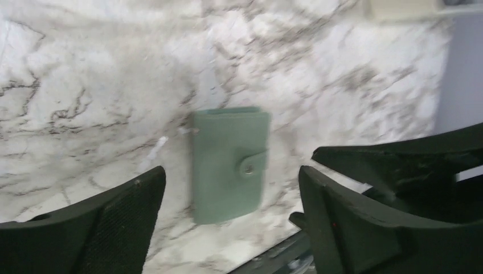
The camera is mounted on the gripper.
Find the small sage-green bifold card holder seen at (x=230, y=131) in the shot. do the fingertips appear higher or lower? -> Lower.
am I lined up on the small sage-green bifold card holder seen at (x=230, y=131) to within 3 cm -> No.
